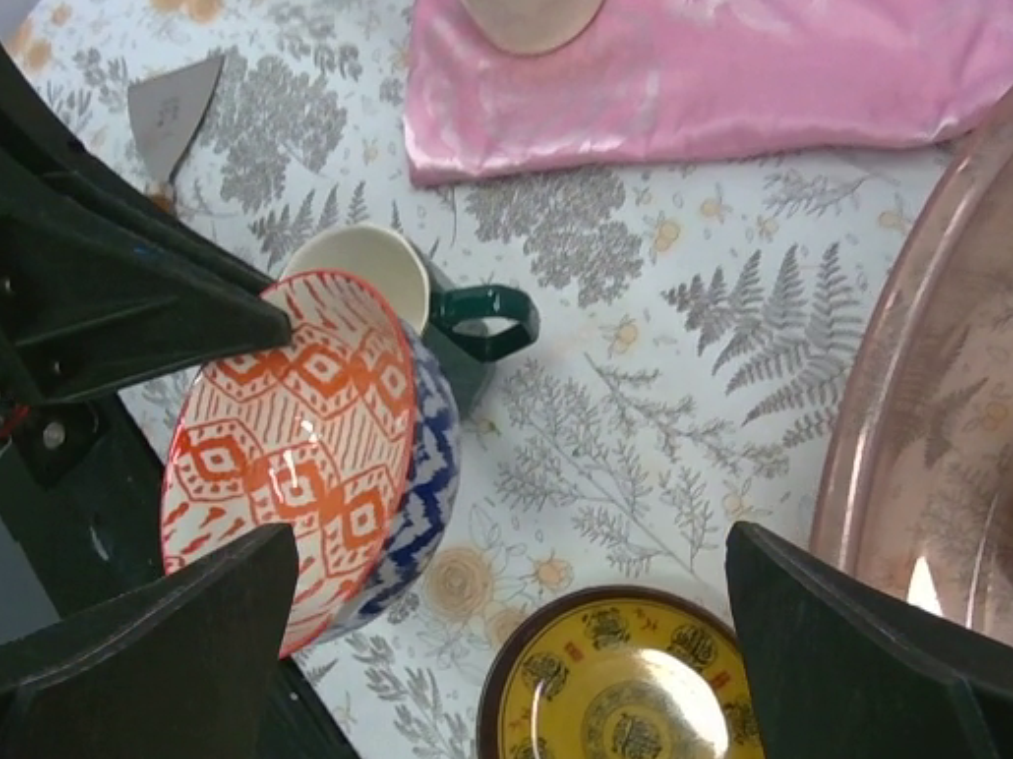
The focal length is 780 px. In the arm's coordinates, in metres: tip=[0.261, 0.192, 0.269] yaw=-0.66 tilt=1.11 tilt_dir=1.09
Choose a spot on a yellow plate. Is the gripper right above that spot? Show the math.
Yellow plate: at (622, 758)
Spot straight below the gripper: (687, 578)
Offset right in the picture ≈ -0.034 m
Offset up in the picture ≈ -0.086 m
Picture right, in the arm's axes = (cos(yaw), sin(yaw)) = (cos(-0.66), sin(-0.66)) = (0.790, -0.613)
Picture up, in the arm's axes = (-sin(yaw), cos(yaw)) = (0.613, 0.790)
Move = offset right × picture right + offset up × picture up = -0.034 × (0.790, -0.613) + (-0.086) × (0.613, 0.790) = (-0.080, -0.047) m
Target = tip + move = (0.261, 0.192) + (-0.080, -0.047) = (0.181, 0.145) m
Length of the move = √((-0.080)² + (-0.047)²) = 0.093 m
Lined up (within 0.02 m)? 0.093 ≥ 0.02, so no
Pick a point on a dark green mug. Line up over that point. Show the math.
Dark green mug: at (451, 315)
Spot straight below the gripper: (687, 578)
Offset right in the picture ≈ -0.084 m
Offset up in the picture ≈ 0.111 m
Picture right, in the arm's axes = (cos(yaw), sin(yaw)) = (cos(-0.66), sin(-0.66)) = (0.790, -0.613)
Picture up, in the arm's axes = (-sin(yaw), cos(yaw)) = (0.613, 0.790)
Move = offset right × picture right + offset up × picture up = -0.084 × (0.790, -0.613) + 0.111 × (0.613, 0.790) = (0.002, 0.139) m
Target = tip + move = (0.261, 0.192) + (0.002, 0.139) = (0.263, 0.331) m
Length of the move = √(0.002² + 0.139²) = 0.139 m
Lined up already (within 0.02 m)? 0.139 ≥ 0.02, so no
